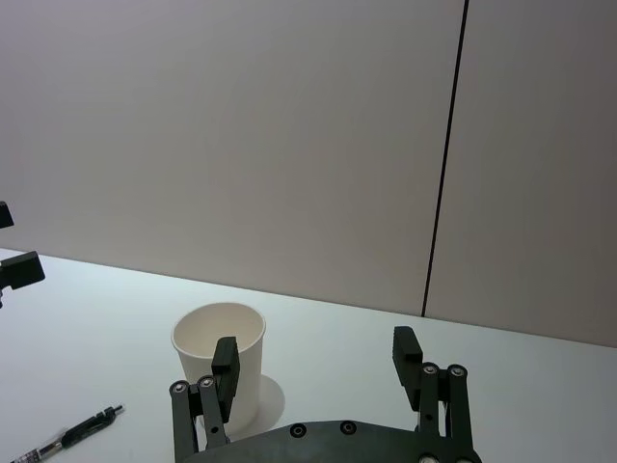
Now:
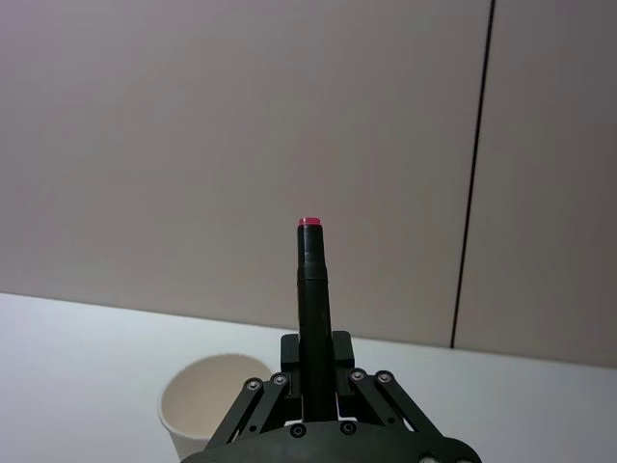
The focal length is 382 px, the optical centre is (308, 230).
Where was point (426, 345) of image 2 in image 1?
[401, 313]
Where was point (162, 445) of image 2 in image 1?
[171, 376]
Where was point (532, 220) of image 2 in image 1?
[493, 206]
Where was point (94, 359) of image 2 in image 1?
[115, 310]
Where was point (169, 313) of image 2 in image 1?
[179, 276]
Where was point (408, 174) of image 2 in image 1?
[389, 162]
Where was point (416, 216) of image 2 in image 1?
[395, 199]
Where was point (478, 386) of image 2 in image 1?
[441, 347]
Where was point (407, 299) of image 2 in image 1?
[385, 272]
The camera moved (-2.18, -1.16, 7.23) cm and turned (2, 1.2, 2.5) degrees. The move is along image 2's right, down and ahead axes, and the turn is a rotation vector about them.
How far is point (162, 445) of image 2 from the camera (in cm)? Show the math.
Match in image 1: (171, 376)
Lens distortion: small
Without the rotation = (171, 376) rotated by (-2, -1.2, -2.5) degrees = (167, 399)
Shift in y = 399 - 445 = -46 px
Pixels from centre = 399 - 230 = 169 px
Depth = (focal length * move down - pixels from centre * move ahead) / shift = (382 * (-1.16) - 169 * 7.23) / (-46) = (-443.12 - 1221.87) / (-46) = -1664.99 / (-46) = 36.2 cm
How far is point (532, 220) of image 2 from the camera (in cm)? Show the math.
Match in image 1: (493, 206)
Lens distortion: small
Without the rotation = (493, 206) rotated by (-2, -1.2, -2.5) degrees = (482, 212)
Shift in x = 482 - 532 = -50 px
Pixels from centre = 482 - 308 = 174 px
Depth = (focal length * move right - pixels from centre * move ahead) / shift = (382 * (-2.18) - 174 * 7.23) / (-50) = (-832.76 - 1258.02) / (-50) = -2090.78 / (-50) = 41.8 cm
